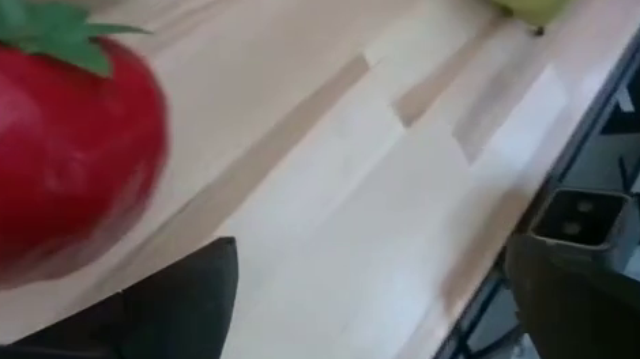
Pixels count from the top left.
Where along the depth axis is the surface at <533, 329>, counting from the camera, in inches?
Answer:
About 3.6 inches.
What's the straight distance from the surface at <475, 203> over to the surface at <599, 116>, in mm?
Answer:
Best guess: 165 millimetres.
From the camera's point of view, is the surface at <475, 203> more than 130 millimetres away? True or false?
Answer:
true
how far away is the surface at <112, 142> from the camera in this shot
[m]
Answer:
0.086 metres.
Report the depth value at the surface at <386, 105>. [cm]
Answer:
Around 20.7 centimetres.
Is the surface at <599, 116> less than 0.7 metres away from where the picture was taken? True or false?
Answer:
true
